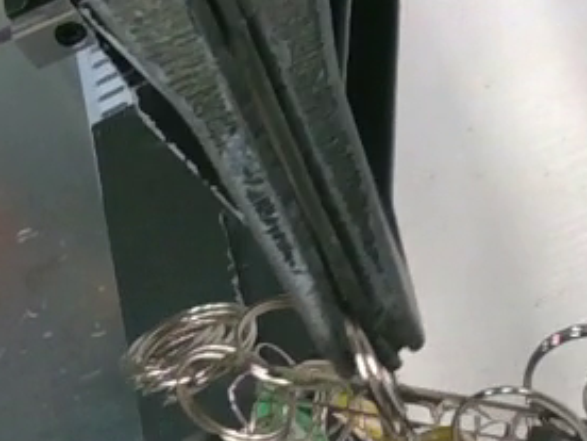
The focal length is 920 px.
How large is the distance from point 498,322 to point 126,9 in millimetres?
295

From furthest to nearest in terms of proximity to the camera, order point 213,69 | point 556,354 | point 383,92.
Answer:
point 556,354
point 383,92
point 213,69

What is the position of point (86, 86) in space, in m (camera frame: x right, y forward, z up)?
(-0.115, 0.546, 0.074)

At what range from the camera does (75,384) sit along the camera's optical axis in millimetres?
472

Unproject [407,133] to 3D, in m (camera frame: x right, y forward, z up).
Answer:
(0.055, 0.446, 0.041)

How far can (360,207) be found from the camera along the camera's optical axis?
132 mm

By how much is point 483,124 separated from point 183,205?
0.520 ft

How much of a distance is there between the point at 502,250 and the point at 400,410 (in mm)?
279

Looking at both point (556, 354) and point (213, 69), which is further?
point (556, 354)

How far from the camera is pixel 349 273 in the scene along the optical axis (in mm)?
133

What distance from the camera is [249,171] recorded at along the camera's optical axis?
0.425 feet

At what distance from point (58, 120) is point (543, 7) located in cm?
27.5

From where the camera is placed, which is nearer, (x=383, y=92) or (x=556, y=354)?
(x=383, y=92)

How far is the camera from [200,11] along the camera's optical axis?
0.418 ft

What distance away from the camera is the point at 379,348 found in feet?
0.448

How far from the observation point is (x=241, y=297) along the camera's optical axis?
450 millimetres

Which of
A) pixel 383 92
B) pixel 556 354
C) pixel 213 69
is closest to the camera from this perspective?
pixel 213 69

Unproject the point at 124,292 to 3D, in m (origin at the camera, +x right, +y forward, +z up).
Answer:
(-0.085, 0.480, -0.038)

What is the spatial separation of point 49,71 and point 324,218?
0.460 meters

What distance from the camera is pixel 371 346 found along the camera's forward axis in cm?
13.7

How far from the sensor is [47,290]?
19.77 inches

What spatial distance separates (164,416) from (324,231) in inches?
13.04

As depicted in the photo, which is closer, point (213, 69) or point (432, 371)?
point (213, 69)
